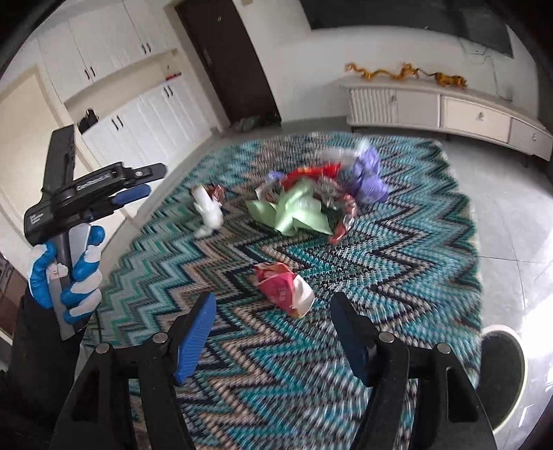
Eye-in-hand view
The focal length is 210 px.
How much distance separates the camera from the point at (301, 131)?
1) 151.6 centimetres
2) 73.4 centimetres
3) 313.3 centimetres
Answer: 1)
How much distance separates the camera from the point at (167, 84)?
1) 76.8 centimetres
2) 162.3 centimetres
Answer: 2)
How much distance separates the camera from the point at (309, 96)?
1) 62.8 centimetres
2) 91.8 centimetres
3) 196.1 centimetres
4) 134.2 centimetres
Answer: 4)
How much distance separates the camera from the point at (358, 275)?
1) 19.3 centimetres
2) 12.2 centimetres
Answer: 1)
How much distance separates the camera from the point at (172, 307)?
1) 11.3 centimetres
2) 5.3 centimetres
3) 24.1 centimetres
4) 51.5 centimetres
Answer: 3)
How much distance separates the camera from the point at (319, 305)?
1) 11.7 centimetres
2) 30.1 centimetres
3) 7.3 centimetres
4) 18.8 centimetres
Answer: 4)
